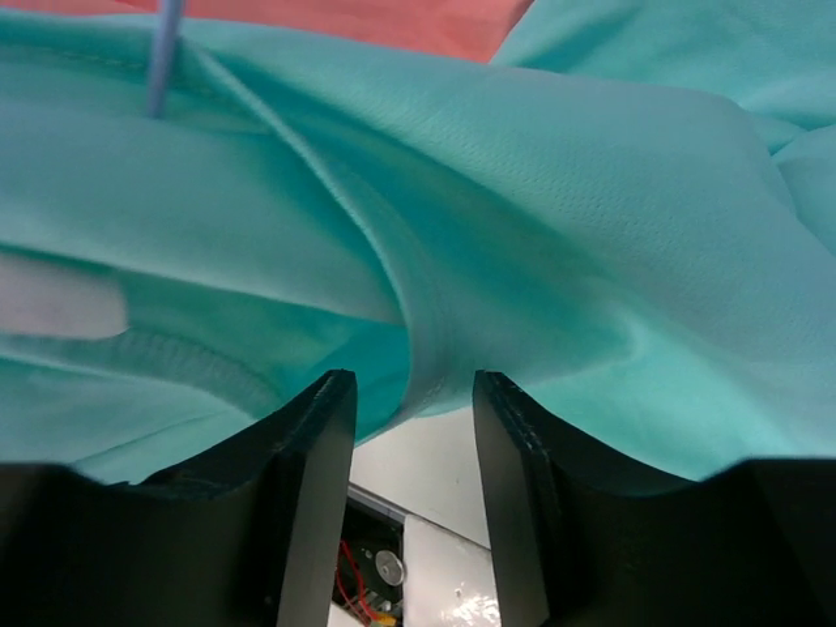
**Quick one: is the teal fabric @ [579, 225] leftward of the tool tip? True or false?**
false

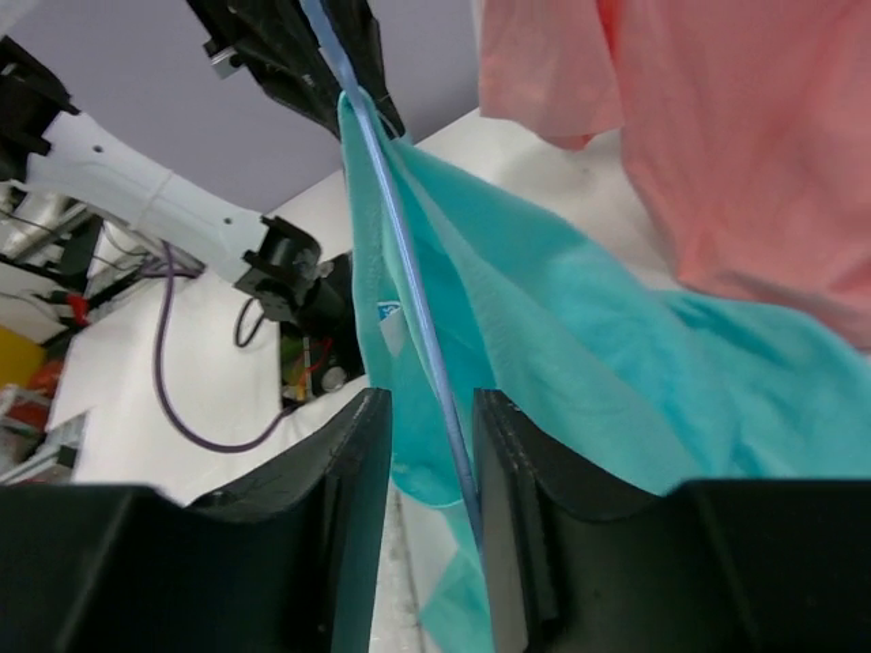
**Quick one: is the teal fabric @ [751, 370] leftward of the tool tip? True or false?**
false

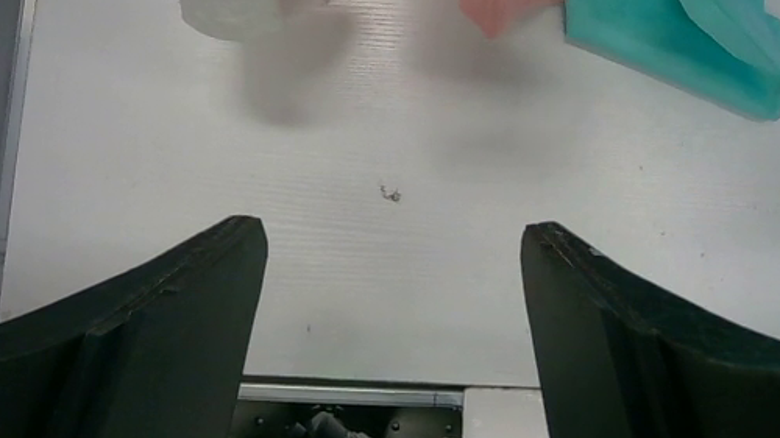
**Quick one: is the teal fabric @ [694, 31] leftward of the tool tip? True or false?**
false

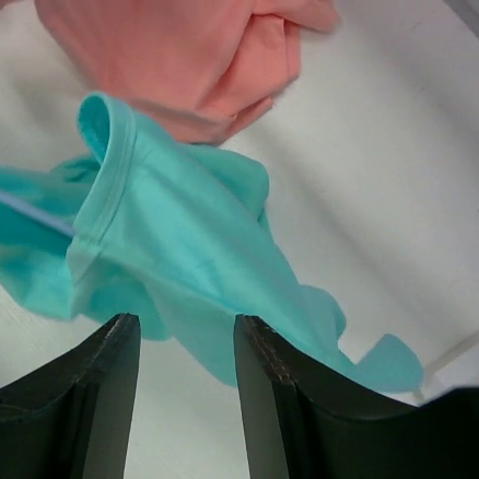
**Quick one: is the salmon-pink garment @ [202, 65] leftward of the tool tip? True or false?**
false

